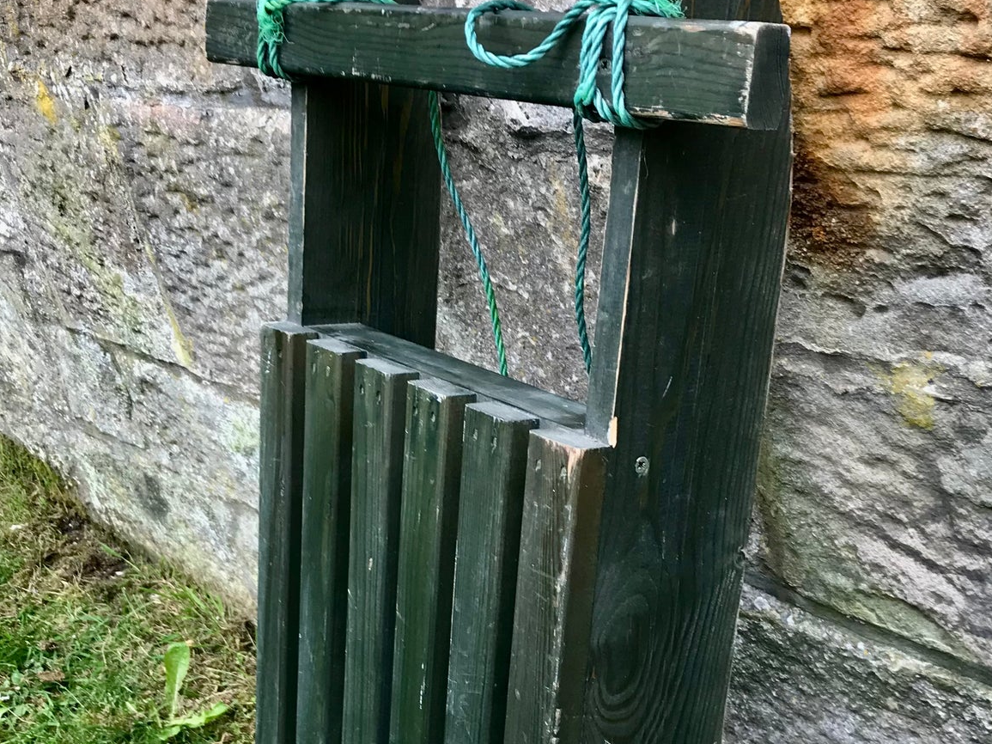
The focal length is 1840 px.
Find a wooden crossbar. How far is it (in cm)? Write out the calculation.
Position in the image: (445, 61)
Endpoints: (207, 31), (788, 81)
Span in the image = √((788 - 207)² + (81 - 31)²) = 583 px
Physical span ≈ 34.0 cm
Depth = focal length · physical span / span in the image = 1840 · 34.0 / 583 = 107.3 cm
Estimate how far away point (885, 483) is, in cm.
127.9
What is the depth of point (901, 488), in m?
1.271
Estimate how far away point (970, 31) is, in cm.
112.0
